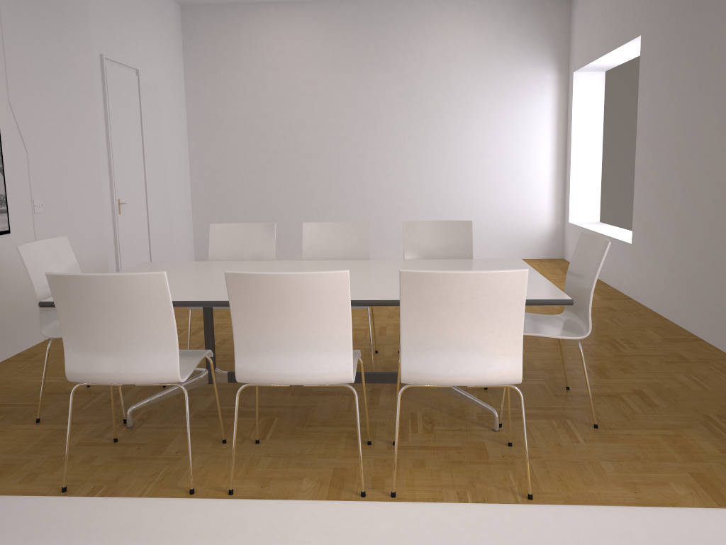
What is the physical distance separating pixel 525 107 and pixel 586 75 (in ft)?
2.75

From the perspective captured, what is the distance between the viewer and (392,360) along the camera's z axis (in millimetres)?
4264

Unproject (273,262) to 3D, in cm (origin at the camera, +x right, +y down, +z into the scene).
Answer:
(-56, 2, 393)

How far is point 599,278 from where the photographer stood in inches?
279

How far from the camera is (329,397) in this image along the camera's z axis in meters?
3.61

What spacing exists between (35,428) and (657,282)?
15.9 feet

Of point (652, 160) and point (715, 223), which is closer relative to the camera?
point (715, 223)

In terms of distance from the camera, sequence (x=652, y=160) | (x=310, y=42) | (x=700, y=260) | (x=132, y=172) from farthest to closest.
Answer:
1. (x=310, y=42)
2. (x=132, y=172)
3. (x=652, y=160)
4. (x=700, y=260)

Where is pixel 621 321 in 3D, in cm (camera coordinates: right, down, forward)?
(214, 52, 520)

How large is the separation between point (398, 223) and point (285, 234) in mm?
1592

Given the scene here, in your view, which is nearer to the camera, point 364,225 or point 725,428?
point 725,428

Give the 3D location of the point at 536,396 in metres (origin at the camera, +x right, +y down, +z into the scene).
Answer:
(0.98, 0.78, 3.57)

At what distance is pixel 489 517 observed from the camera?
0.81 m

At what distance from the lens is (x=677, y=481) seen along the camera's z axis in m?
2.59

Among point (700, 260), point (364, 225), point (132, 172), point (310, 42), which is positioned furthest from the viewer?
point (310, 42)

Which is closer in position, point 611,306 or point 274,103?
point 611,306

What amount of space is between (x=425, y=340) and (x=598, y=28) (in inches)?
234

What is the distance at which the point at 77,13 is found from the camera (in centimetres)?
549

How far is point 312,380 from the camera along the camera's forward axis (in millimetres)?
2470

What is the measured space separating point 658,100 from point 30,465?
5316mm

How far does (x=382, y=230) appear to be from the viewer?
8.77 meters

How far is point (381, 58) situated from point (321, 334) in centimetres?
669

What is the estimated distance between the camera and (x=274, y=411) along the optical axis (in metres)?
3.42
